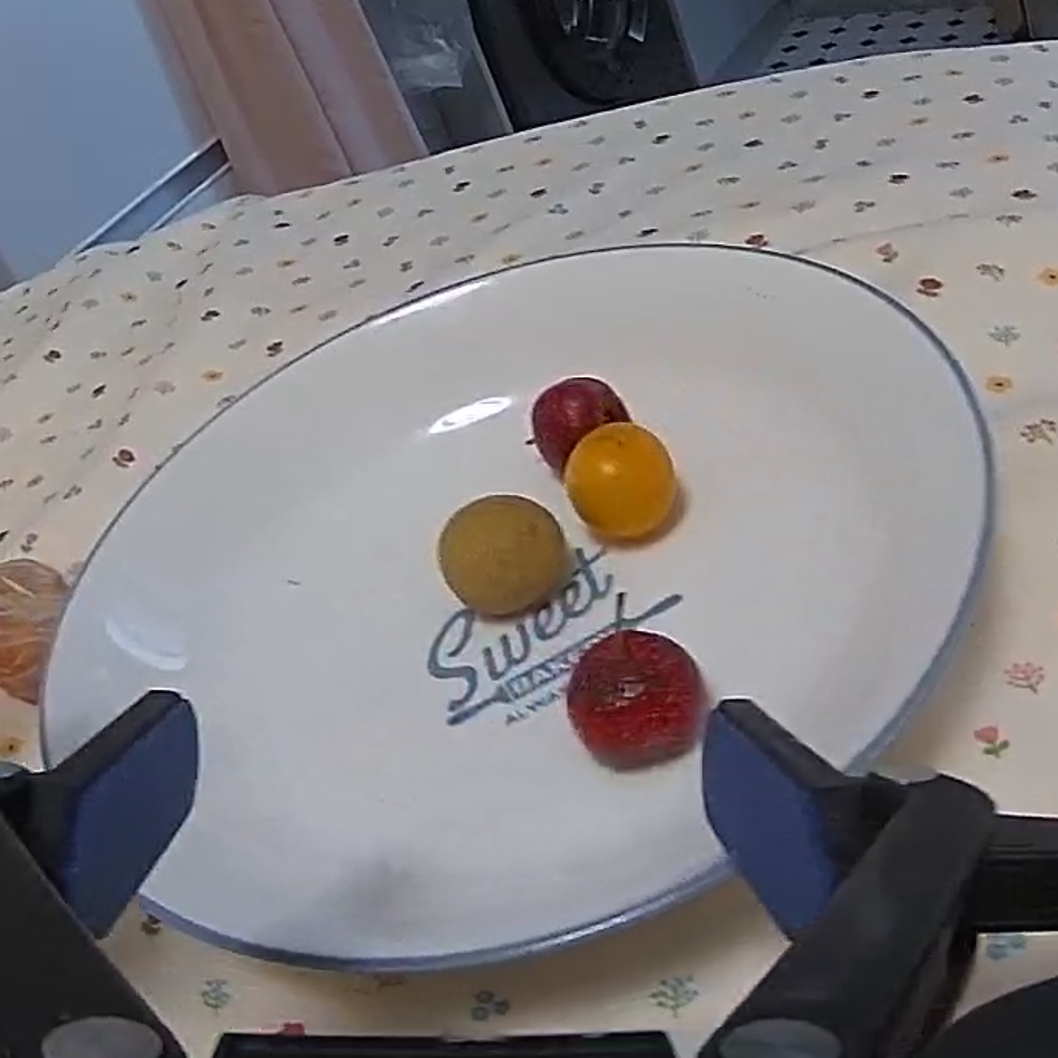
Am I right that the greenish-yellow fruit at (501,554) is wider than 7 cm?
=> no
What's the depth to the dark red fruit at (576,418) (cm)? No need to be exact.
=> approximately 27 cm
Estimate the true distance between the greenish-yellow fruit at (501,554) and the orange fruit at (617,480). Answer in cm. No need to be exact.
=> approximately 3 cm
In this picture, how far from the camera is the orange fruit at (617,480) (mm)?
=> approximately 251 mm
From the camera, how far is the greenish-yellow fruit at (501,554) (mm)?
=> approximately 246 mm
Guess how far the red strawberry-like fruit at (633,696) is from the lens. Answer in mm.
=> approximately 203 mm
